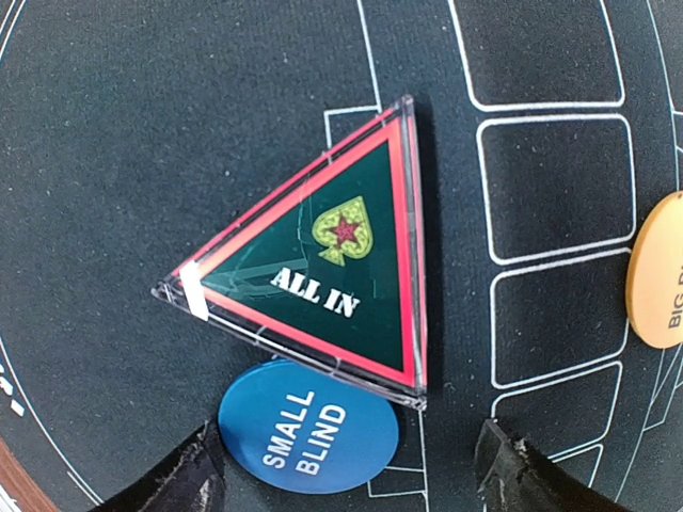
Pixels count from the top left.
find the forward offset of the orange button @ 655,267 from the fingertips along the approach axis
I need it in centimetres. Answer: 0.6 centimetres.
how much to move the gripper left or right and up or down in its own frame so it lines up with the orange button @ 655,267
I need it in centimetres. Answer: 8.5 centimetres to the right and 5.3 centimetres up.
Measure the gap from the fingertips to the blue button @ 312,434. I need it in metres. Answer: 0.016 metres.
